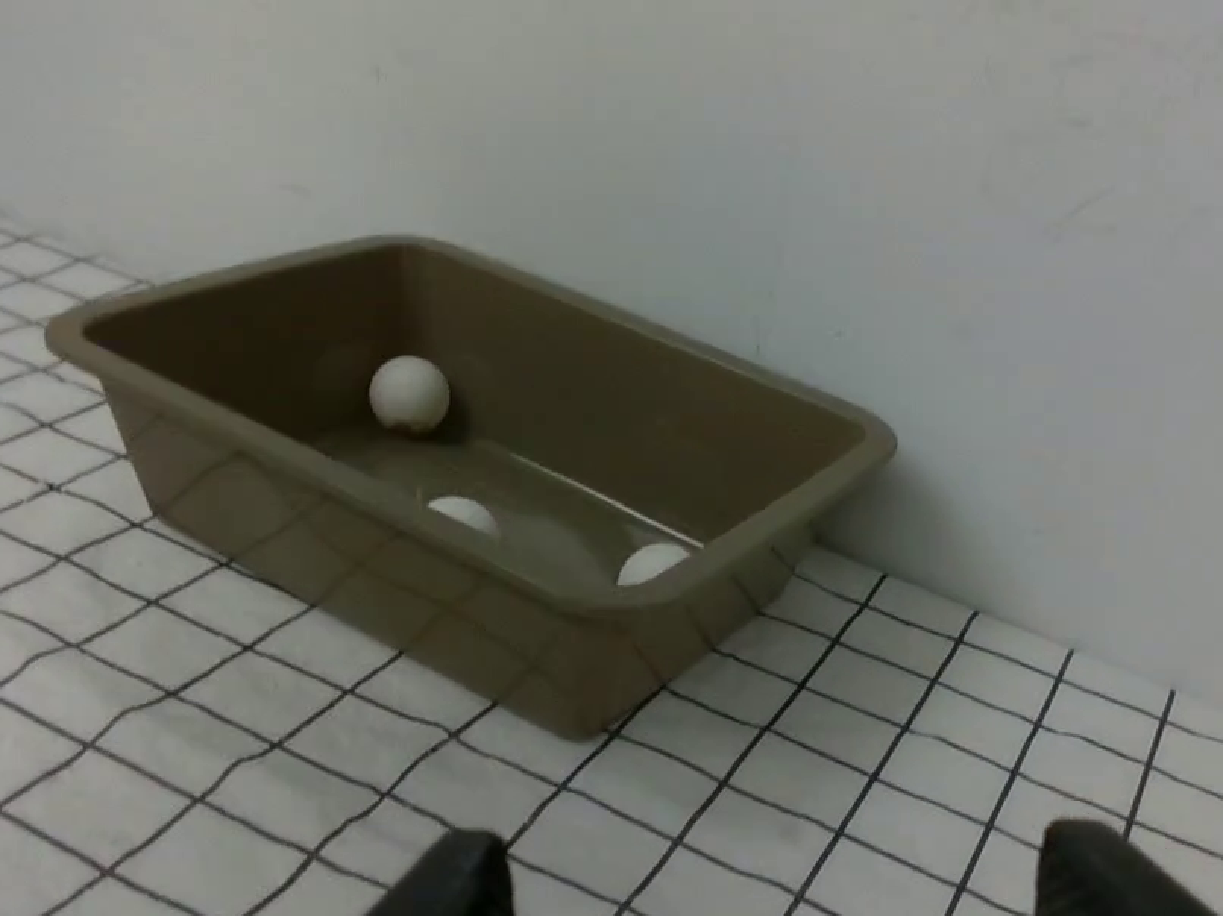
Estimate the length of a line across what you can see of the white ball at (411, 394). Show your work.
True size: about 3.8 cm
Edges: (371, 384), (447, 403)
Apparent size = sqrt((447 - 371)^2 + (403 - 384)^2) = 78 px
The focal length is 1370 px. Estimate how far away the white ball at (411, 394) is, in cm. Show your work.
Depth = focal length * true size / apparent size = 1370 * 3.8 / 78 = 66.7 cm
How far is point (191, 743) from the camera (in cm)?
49.6
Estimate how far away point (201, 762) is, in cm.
48.8
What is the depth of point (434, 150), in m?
0.711
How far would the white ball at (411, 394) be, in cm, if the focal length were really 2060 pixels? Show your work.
Depth = focal length * true size / apparent size = 2060 * 3.8 / 78 = 100.4 cm
